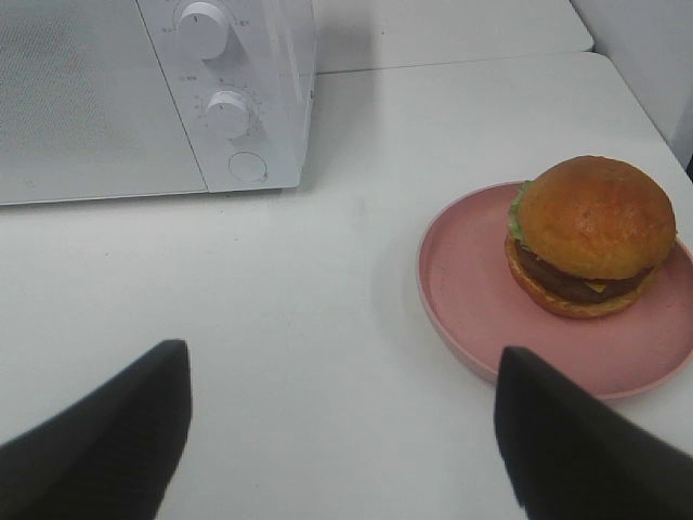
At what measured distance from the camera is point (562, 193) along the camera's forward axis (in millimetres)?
368

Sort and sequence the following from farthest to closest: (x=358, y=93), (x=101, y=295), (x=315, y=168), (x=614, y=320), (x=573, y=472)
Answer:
1. (x=358, y=93)
2. (x=315, y=168)
3. (x=101, y=295)
4. (x=614, y=320)
5. (x=573, y=472)

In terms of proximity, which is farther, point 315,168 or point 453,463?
point 315,168

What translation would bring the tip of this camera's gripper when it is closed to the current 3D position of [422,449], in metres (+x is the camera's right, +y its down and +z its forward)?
(0.049, 0.104, 0.232)

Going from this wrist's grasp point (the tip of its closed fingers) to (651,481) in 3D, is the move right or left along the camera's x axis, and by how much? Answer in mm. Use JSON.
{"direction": "right", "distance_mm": 40}

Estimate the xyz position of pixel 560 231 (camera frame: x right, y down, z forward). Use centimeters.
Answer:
(14.2, -0.5, 36.3)

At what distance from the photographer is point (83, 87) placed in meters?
0.446

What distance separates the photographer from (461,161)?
549 mm

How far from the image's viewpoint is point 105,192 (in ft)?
1.738

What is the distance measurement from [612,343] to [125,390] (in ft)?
1.245

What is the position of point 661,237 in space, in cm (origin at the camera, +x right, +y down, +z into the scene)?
(20.1, -0.1, 35.0)

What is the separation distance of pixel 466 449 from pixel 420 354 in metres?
0.074

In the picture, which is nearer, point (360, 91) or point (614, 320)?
point (614, 320)

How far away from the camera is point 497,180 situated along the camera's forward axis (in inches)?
20.65

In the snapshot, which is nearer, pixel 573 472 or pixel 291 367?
pixel 573 472

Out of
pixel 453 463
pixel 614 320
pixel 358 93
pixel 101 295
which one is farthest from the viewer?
pixel 358 93

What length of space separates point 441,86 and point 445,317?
337mm

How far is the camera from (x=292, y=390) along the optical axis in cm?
39.1

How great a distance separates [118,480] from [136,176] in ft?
1.546

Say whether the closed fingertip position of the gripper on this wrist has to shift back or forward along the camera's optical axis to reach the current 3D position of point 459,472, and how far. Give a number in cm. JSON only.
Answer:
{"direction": "forward", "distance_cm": 22.0}

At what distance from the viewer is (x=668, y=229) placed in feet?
1.160

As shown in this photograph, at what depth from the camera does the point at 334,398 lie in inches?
15.11

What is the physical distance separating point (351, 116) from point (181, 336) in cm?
32.0

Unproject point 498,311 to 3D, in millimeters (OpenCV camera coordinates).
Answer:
(117, 56, 418)

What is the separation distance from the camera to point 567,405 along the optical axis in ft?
0.306

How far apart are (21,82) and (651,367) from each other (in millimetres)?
522

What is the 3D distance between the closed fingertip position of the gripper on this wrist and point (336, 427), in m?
0.266
